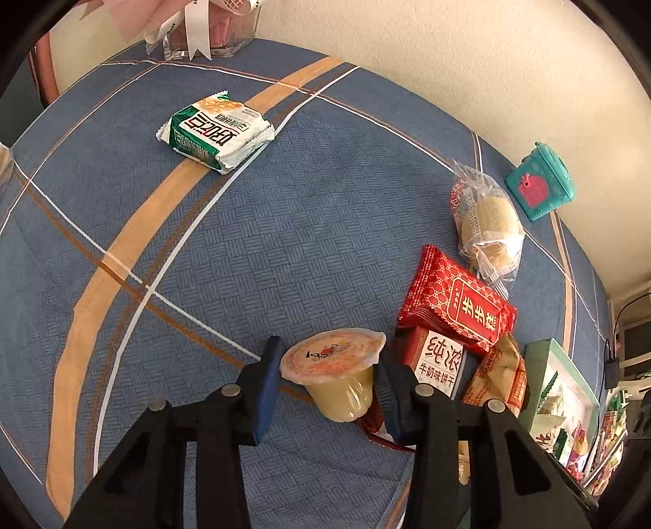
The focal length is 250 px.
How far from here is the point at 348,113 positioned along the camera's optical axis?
0.657 feet

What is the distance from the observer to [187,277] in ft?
0.402

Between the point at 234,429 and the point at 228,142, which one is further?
the point at 228,142

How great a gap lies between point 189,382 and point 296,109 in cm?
22.2

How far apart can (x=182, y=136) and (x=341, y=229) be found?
0.127m

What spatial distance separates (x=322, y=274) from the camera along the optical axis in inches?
5.65

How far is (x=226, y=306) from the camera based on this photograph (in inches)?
4.88

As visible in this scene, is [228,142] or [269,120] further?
[269,120]

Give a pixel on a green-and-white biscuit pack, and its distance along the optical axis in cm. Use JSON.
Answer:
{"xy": [216, 132], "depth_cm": 13.0}

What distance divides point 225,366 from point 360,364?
0.068m

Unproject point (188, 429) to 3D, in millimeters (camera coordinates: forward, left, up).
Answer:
(60, 43, -47)

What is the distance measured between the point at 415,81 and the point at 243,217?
354 millimetres

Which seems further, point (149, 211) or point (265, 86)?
point (265, 86)

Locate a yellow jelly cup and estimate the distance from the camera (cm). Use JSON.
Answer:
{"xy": [338, 377], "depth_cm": 8.9}

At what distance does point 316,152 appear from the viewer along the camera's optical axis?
172 millimetres

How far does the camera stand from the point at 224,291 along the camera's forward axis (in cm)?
12.6

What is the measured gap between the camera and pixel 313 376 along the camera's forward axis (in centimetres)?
9.1

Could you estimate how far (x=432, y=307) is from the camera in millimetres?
145

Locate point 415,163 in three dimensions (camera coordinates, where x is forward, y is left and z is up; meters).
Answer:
(0.197, -0.081, 0.104)
